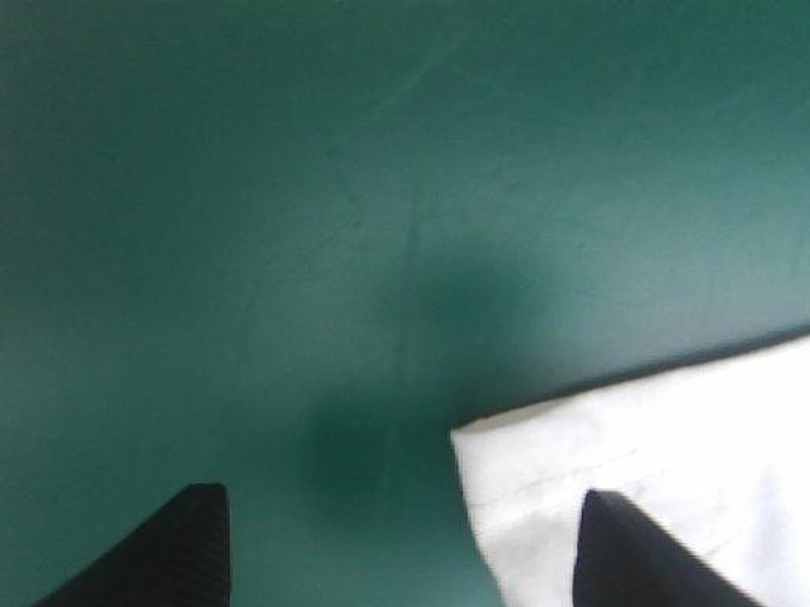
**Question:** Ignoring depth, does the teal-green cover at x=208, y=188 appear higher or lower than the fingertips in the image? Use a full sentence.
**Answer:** The teal-green cover at x=208, y=188 is higher in the image.

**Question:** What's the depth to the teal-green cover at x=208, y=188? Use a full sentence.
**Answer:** The camera's distance to the teal-green cover at x=208, y=188 comes out to 0.161 meters.

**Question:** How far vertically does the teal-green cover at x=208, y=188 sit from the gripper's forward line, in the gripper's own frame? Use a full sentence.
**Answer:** On the wrist cam picture, the teal-green cover at x=208, y=188 is away from where the fingers aim, vertically, by 0.046 meters up.

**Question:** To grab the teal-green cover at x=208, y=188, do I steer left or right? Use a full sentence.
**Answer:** The teal-green cover at x=208, y=188 lies to the gripper's left.

